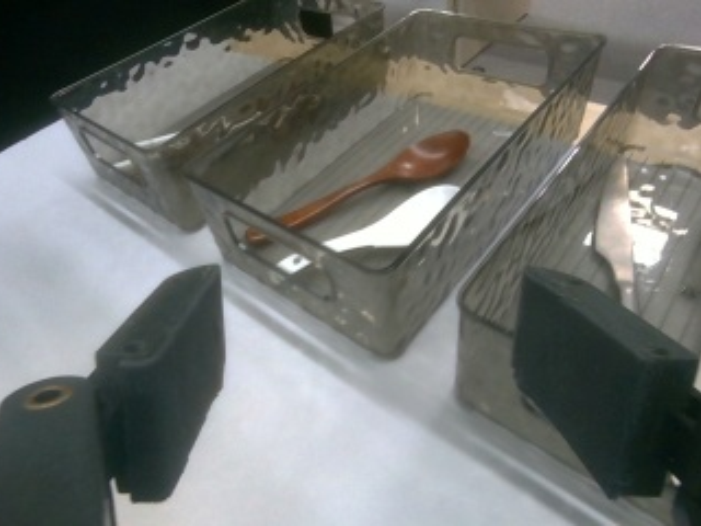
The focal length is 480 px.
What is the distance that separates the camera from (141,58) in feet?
1.359

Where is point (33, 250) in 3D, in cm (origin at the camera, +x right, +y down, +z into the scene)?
(-25.0, -0.9, 36.0)

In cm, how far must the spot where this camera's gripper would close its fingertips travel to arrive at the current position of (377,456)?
14.6

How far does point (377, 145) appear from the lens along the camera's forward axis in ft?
1.313

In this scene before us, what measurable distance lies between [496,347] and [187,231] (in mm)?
252

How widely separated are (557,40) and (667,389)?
13.68 inches

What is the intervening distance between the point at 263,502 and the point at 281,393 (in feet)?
0.184

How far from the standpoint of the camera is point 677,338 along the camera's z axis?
0.839ft

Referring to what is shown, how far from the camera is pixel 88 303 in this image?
31.9 cm

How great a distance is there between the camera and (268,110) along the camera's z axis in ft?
1.069

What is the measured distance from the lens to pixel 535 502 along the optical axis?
0.211 meters

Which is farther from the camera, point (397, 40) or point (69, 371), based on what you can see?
point (397, 40)

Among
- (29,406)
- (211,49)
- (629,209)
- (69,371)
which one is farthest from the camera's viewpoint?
(211,49)

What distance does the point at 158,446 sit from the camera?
0.068 metres

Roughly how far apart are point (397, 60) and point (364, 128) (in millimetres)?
65

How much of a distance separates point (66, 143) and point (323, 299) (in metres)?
0.366

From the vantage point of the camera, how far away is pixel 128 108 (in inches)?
16.50

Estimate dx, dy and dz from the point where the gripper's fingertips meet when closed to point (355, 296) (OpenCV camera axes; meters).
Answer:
(0.000, 0.008, 0.122)

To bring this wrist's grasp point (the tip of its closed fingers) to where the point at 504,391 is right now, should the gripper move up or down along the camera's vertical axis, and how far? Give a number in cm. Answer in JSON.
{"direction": "down", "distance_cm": 4.7}

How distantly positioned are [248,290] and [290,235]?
0.091 meters

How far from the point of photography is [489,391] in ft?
0.717

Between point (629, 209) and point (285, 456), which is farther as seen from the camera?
point (629, 209)

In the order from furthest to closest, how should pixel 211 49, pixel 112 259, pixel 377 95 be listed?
pixel 211 49
pixel 377 95
pixel 112 259

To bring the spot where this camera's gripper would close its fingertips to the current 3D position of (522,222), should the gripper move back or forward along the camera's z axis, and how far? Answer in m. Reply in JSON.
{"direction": "forward", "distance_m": 0.111}

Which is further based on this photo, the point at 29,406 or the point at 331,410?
the point at 331,410

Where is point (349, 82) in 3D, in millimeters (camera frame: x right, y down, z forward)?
(-1, -145, 382)

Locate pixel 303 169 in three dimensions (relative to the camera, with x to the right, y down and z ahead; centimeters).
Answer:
(-3.7, -7.2, 36.8)
